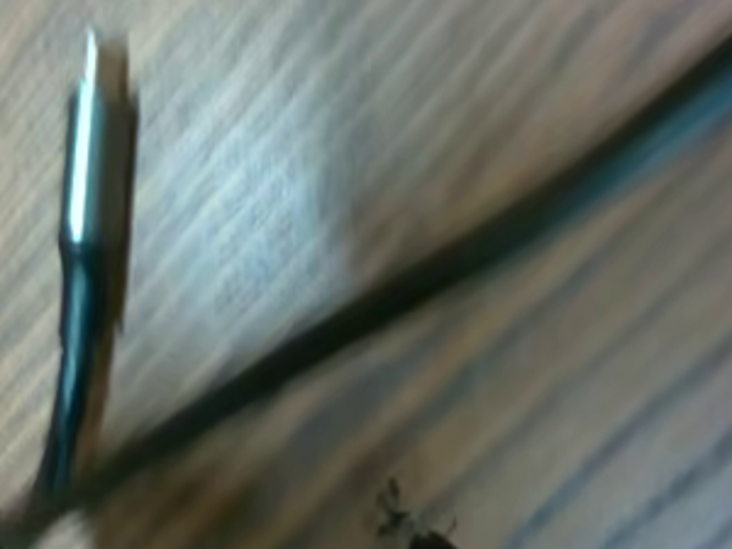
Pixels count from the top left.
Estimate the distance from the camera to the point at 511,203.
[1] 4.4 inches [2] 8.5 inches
[1] 4.4 inches

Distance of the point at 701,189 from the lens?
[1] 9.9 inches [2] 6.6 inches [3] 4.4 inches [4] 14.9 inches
[3] 4.4 inches

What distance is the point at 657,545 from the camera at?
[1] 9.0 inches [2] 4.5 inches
[2] 4.5 inches

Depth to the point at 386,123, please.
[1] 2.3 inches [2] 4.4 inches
[2] 4.4 inches

